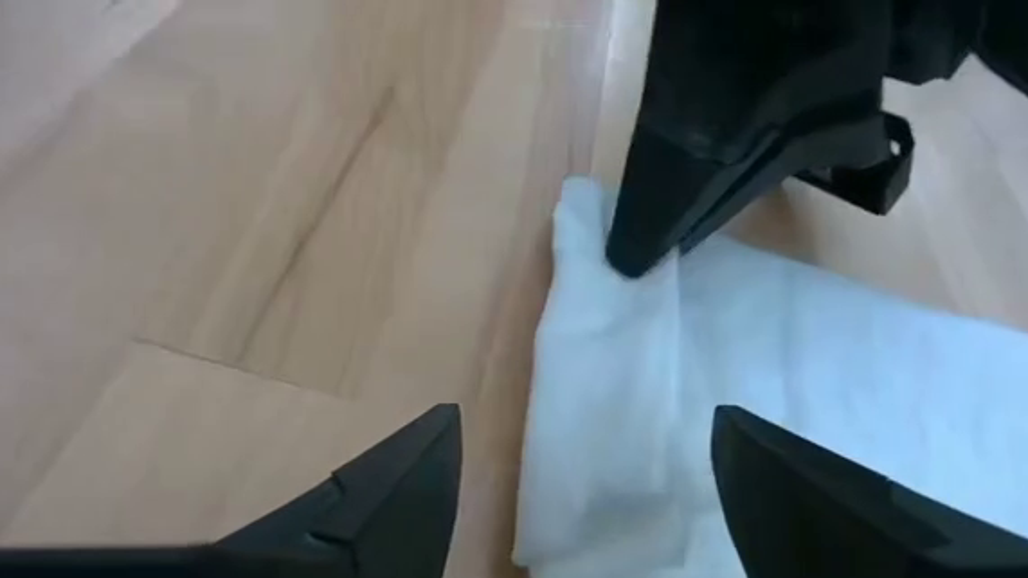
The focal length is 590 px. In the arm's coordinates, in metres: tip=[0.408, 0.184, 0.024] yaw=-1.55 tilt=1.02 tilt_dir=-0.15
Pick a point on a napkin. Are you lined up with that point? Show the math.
Napkin: pixel (641, 487)
Where the gripper would land if lowered vertically: (548, 480)
Error right in the image ≈ 0.023 m
Error up in the image ≈ 0.001 m
Image right, in the arm's axes = (cos(yaw), sin(yaw)) = (cos(-1.55), sin(-1.55)) = (0.021, -1.000)
Image up, in the arm's axes = (-sin(yaw), cos(yaw)) = (1.000, 0.021)
Move = error right × image right + error up × image up = 0.023 × (0.021, -1.000) + 0.001 × (1.000, 0.021) = (0.001, -0.023) m
New position = tip + move = (0.408, 0.184) + (0.001, -0.023) = (0.409, 0.161) m
Distance to move = √(0.001² + (-0.023)²) = 0.023 m
Lined up (within 0.02 m)? 0.023 ≥ 0.02, so no
